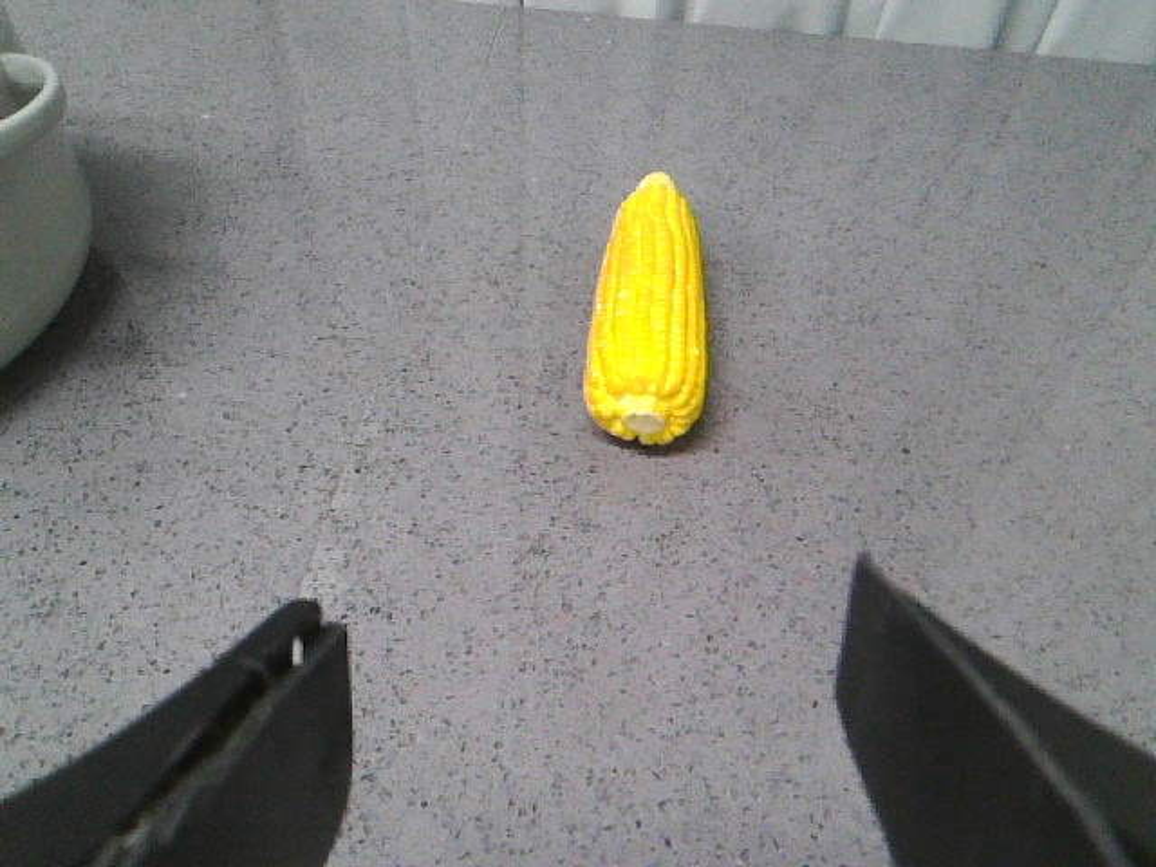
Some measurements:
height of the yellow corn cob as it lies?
46mm
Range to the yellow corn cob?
357mm
